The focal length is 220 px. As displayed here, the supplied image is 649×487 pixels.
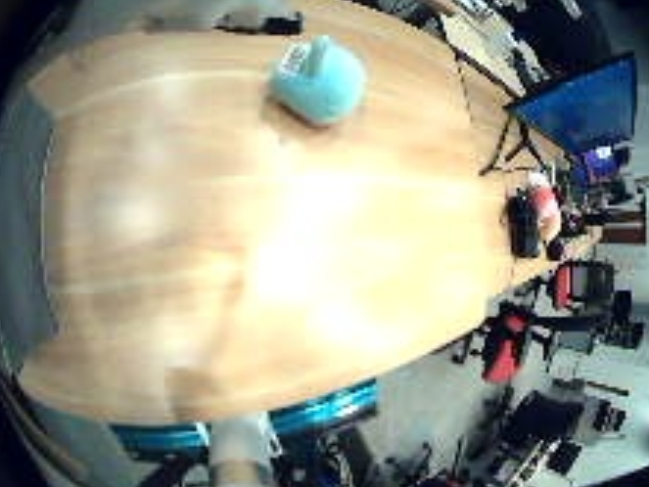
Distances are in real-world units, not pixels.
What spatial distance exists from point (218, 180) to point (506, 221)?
730 millimetres

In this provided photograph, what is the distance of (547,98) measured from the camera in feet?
0.914

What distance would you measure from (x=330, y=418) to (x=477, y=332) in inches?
51.25

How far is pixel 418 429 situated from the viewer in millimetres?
1294

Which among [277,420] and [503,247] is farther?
[503,247]

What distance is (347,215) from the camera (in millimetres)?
319

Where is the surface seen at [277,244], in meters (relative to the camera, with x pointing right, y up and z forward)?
(-0.062, -0.002, 0.290)

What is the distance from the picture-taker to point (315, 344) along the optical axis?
1.000 feet

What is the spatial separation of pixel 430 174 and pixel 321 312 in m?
0.309

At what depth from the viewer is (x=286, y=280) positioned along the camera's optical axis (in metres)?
0.293

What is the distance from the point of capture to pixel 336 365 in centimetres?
31.4

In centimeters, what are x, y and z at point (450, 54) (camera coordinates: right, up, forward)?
(30.7, 51.1, 39.9)

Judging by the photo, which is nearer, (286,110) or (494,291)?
(286,110)

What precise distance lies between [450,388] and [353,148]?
1.955 m

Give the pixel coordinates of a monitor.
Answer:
[582, 110]

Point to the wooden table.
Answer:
[207,242]

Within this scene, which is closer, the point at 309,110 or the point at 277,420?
the point at 309,110

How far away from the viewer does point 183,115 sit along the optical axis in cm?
24.7

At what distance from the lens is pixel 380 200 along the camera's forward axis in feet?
1.101

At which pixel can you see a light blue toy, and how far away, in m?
(321, 80), 0.216 m
